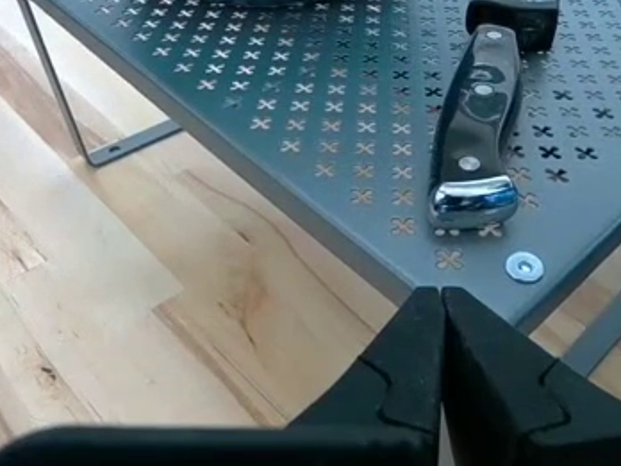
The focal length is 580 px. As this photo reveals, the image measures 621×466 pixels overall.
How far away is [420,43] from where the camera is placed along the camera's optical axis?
22.1cm

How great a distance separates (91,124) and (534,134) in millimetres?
350

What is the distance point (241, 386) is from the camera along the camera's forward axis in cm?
27.7

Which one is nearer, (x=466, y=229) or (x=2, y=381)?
(x=466, y=229)

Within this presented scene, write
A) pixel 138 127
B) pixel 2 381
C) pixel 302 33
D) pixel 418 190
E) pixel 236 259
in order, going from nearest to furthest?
pixel 418 190 < pixel 302 33 < pixel 2 381 < pixel 236 259 < pixel 138 127

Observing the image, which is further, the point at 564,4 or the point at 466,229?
the point at 564,4

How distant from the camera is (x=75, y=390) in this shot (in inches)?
11.15

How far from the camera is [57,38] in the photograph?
535 millimetres

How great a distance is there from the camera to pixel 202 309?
12.24 inches

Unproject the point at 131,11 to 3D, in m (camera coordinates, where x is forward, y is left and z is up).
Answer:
(0.252, 0.075, 0.094)

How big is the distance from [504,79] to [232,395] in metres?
0.18

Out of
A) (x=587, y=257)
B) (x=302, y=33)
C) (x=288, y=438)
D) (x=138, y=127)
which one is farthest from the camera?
(x=138, y=127)

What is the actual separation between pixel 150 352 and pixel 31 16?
0.634 ft

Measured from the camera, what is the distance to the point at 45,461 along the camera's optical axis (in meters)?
0.04

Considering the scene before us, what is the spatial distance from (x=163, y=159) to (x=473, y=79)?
27.2 centimetres

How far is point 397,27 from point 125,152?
0.786 feet

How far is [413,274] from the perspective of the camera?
140 mm

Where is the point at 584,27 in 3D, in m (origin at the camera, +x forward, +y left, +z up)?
(0.225, -0.114, 0.086)

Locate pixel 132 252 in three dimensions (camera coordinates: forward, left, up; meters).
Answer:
(0.343, 0.099, -0.011)

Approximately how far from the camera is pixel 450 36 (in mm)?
225

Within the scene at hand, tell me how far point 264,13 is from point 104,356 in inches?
7.05

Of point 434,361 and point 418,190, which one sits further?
point 418,190

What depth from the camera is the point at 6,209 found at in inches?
14.78
